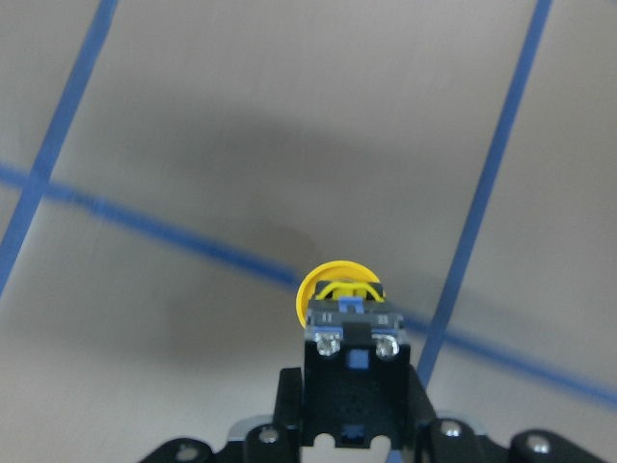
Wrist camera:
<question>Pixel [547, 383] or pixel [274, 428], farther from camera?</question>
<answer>Pixel [547, 383].</answer>
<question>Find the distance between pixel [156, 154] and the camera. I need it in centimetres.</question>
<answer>Looks like 24.1 cm.</answer>
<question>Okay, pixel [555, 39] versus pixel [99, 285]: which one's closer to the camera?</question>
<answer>Pixel [99, 285], it seems.</answer>
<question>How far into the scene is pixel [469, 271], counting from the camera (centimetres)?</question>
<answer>It's 26.4 cm away.</answer>
